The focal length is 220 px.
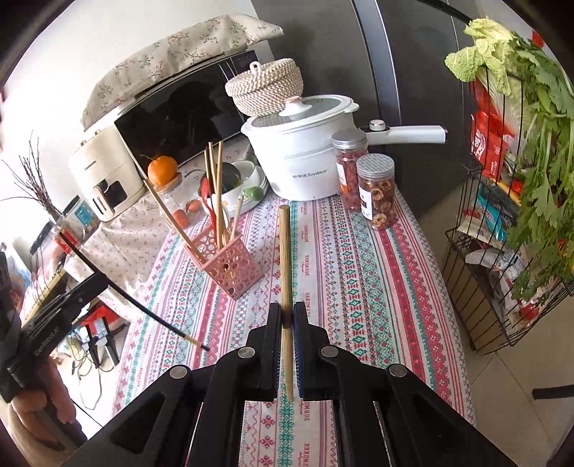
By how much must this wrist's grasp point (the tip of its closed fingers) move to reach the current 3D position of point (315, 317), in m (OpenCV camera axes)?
(0.036, 0.052, 0.162)

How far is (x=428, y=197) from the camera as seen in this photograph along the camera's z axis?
661mm

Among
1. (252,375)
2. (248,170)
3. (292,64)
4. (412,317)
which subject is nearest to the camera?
(252,375)

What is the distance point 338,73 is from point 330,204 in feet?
1.37

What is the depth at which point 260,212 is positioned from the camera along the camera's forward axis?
47.7 centimetres

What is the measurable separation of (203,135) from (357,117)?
0.44m

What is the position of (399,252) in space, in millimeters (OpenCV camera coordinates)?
(172, 0, 314)

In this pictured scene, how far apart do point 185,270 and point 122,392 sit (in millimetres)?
298

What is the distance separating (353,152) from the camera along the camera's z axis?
0.30 metres

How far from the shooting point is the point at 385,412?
0.05 m

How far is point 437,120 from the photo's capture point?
0.46 meters

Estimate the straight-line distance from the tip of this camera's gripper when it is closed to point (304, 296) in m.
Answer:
0.19

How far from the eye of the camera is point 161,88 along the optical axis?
1.275ft

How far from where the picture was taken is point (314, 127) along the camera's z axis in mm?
314

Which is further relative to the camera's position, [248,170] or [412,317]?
[248,170]

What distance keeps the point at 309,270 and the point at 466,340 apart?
48.2 centimetres

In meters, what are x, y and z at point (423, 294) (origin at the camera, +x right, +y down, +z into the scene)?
(0.182, 0.056, 0.255)

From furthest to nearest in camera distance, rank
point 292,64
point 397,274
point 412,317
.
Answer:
point 292,64 > point 397,274 > point 412,317

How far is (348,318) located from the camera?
276 millimetres

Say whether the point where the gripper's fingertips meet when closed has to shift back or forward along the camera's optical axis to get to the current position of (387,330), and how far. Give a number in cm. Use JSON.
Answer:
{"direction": "forward", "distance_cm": 11.7}

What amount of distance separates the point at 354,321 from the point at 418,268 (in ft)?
0.41

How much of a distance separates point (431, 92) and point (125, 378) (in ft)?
3.22

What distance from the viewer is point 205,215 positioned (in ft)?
1.78

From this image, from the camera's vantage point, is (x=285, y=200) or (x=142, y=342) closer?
(x=142, y=342)

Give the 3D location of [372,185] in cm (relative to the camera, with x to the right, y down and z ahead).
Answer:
(12.1, -9.6, 29.2)

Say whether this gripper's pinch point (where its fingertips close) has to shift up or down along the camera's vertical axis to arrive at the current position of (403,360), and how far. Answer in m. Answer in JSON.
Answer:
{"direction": "down", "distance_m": 0.091}

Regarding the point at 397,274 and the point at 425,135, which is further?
the point at 425,135
